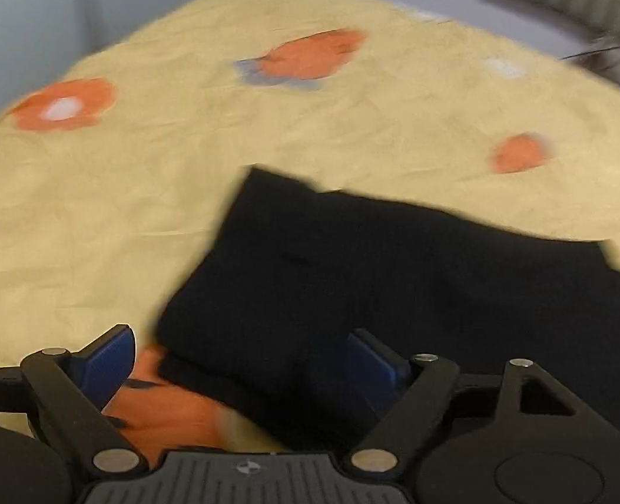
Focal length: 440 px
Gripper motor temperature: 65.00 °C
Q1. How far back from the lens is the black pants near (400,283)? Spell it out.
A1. Twenty-eight centimetres.

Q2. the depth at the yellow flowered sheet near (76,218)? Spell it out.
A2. Twenty-seven centimetres.

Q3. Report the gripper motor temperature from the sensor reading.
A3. The gripper motor temperature is 65.00 °C.

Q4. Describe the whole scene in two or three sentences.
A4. A folded black garment lies on a yellow sheet decorated with orange flower-like patterns. A dark two-fingered gripper with blue pads reaches in from the bottom of the view. The background at the top is pale and slightly blurred.

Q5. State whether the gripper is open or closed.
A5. The gripper is open.

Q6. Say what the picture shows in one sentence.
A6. The picture shows a gripper in front of a folded black piece of clothing on a yellow patterned sheet.

